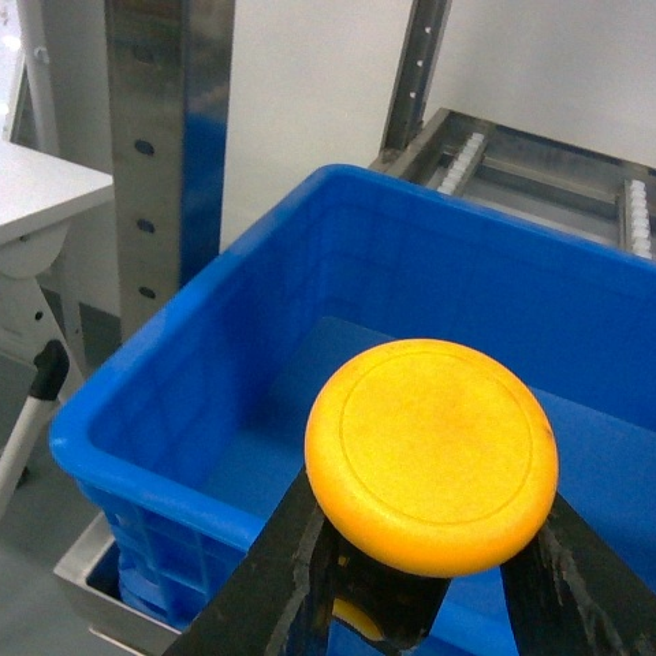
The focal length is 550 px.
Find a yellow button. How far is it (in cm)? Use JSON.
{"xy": [432, 461], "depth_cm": 7.3}
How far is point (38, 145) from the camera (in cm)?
98.1
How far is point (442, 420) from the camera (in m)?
0.077
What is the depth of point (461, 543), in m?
0.067
